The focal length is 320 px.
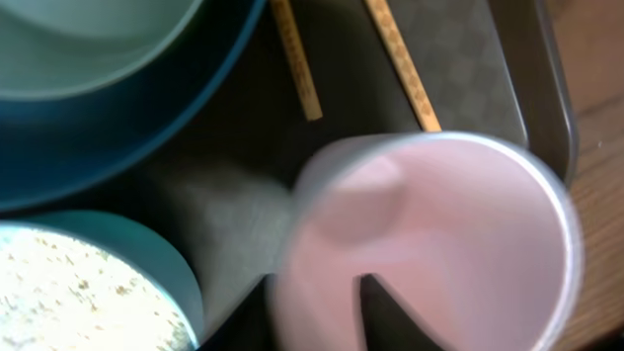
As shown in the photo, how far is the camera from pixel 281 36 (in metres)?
0.134

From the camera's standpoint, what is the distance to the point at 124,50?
0.132 metres

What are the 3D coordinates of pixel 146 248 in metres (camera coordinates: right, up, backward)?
(-0.065, -0.029, -0.125)

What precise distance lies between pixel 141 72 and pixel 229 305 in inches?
4.56

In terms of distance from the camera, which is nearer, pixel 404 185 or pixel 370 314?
pixel 370 314

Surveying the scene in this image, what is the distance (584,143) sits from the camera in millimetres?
166

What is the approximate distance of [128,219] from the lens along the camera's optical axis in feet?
0.470

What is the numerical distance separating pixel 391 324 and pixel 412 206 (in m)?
0.066

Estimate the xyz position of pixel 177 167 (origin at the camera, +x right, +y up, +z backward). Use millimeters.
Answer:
(-61, 4, -145)

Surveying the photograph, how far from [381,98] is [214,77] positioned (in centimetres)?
8.0

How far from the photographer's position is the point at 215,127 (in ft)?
0.469

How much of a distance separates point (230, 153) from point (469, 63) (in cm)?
11.8

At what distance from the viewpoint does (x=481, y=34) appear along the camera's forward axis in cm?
14.5

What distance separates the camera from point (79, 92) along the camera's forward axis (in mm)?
131

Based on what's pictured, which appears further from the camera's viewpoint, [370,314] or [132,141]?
[132,141]

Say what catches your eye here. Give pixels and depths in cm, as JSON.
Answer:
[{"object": "white bowl", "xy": [56, 296], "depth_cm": 14.2}]

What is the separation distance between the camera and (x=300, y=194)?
6.01 inches

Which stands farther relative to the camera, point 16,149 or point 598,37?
point 598,37
